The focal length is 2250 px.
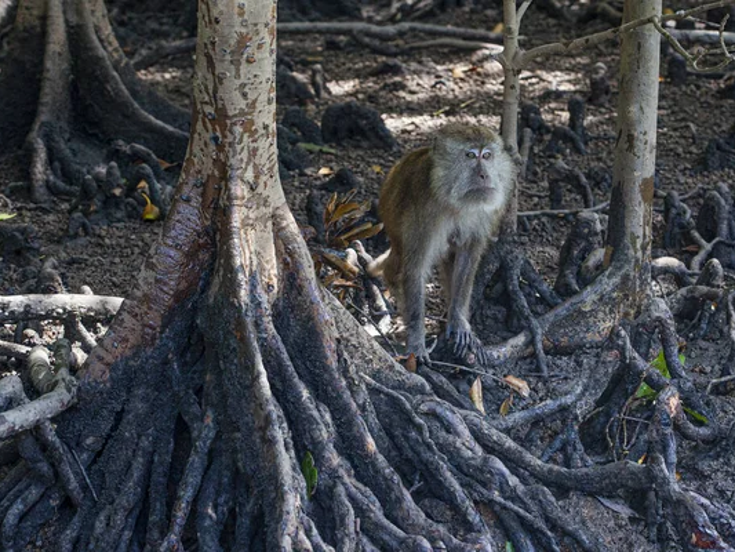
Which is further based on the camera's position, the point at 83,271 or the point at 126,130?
the point at 126,130

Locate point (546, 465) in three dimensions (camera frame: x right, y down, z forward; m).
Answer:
(0.75, 0.80, 9.48)

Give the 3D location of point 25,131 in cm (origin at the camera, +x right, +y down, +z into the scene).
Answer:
(-256, -108, 1687)

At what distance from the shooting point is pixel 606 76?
20100 millimetres

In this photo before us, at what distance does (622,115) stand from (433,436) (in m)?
2.84

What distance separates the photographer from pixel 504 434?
10.0m

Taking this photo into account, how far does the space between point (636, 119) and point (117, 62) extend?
249 inches

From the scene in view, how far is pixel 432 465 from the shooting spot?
9.14 meters

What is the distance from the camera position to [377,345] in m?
9.91

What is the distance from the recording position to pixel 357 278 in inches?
508

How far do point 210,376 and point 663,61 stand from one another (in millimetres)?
12618

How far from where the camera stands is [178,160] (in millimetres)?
16606

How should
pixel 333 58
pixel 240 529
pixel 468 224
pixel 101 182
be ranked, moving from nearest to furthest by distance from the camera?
pixel 240 529
pixel 468 224
pixel 101 182
pixel 333 58

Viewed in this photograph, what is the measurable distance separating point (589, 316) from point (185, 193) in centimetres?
351

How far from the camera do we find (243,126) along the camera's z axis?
8663 mm

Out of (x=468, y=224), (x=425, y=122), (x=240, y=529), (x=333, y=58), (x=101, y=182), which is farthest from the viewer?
(x=333, y=58)

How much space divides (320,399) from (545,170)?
314 inches

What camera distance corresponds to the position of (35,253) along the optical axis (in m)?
13.9

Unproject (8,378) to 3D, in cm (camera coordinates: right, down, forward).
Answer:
(-145, 41, 907)

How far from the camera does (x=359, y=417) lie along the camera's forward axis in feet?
29.7

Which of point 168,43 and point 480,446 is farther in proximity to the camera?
point 168,43

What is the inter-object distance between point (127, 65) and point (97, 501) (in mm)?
8588
